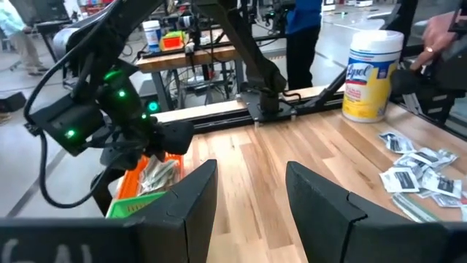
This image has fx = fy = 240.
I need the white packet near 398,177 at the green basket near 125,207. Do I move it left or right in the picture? left
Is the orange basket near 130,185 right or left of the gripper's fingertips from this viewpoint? left
